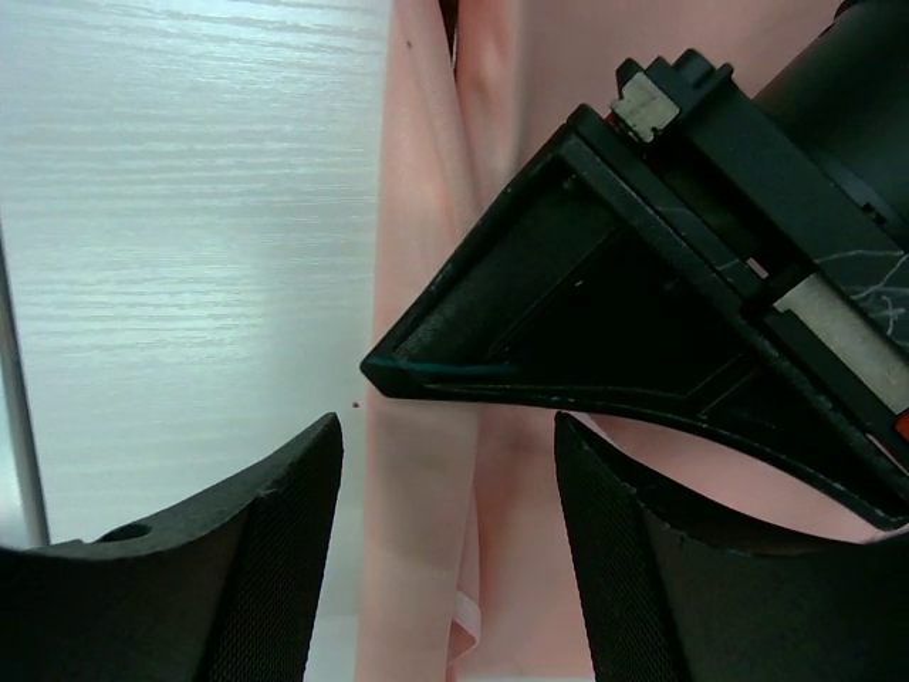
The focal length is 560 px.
Give the distance from the end effector fingertips to the cloth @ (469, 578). Answer: 7.4 cm
